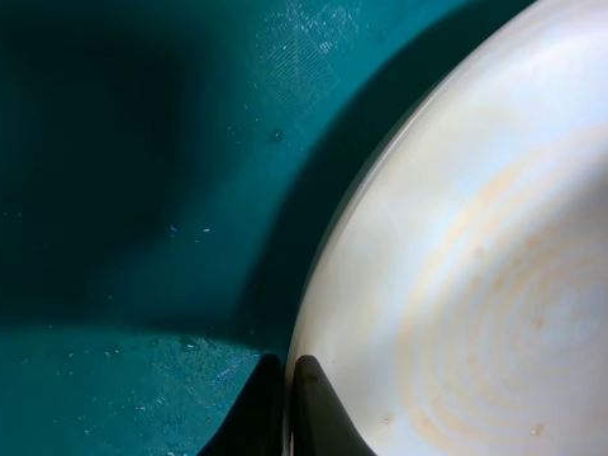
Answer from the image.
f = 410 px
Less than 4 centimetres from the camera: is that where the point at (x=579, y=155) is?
No

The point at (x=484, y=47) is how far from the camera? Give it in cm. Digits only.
8.9

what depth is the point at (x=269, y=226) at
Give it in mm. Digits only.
90

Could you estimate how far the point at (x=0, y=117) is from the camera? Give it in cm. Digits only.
7.2

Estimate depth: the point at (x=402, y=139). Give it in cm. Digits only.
8.9

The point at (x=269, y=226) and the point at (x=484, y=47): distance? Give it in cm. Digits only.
6.0

